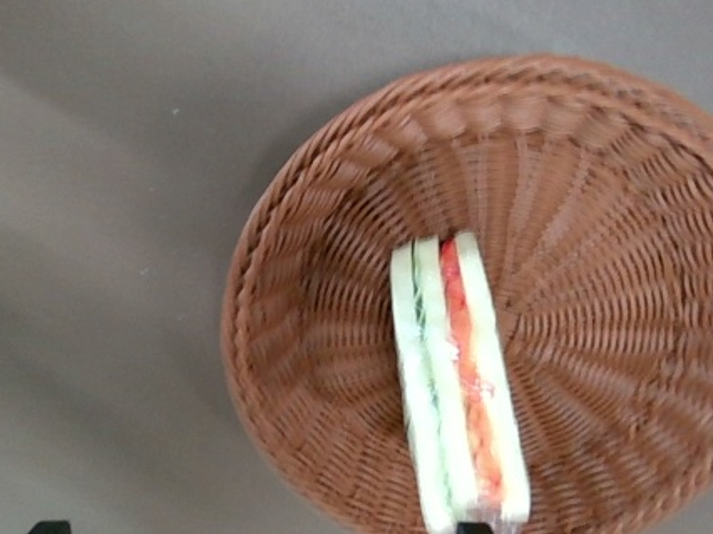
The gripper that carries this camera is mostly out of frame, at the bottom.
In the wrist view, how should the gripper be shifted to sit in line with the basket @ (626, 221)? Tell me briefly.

I'd say 18.1 centimetres to the right and 7.5 centimetres up.

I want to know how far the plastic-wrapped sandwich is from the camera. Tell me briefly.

Depth: 31.8 centimetres.

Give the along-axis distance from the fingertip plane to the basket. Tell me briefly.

I'd say 20.1 centimetres.

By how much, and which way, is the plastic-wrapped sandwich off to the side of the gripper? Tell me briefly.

Maybe 8.1 centimetres to the right.

